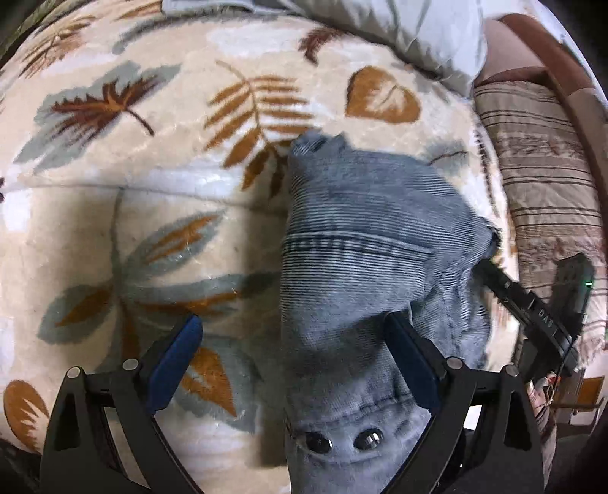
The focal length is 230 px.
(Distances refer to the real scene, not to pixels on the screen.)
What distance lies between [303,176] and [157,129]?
0.390 feet

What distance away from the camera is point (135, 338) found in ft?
0.337

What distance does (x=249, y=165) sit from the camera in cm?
15.3

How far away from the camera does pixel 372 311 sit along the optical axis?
104 millimetres

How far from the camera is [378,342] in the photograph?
10.2 centimetres

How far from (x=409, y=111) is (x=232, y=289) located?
1.024 feet

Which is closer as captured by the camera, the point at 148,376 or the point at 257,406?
the point at 148,376

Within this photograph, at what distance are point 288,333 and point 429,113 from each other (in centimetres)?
37.1

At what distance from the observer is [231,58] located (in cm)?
17.0

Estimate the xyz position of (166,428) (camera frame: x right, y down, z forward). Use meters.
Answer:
(-0.077, 0.110, 0.093)

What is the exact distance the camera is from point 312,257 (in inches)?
3.88

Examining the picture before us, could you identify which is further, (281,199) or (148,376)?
(281,199)

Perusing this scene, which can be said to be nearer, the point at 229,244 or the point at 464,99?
the point at 229,244

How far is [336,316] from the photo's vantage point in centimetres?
9.9

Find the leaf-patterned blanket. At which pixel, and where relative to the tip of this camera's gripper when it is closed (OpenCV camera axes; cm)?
[152,182], offset (-8.9, -7.6, -0.5)

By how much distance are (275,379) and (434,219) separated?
13.1 cm

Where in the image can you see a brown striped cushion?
(540, 182)

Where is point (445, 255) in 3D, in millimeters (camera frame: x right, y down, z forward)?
(92, 5, 119)

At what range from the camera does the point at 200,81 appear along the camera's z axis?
6.01 inches
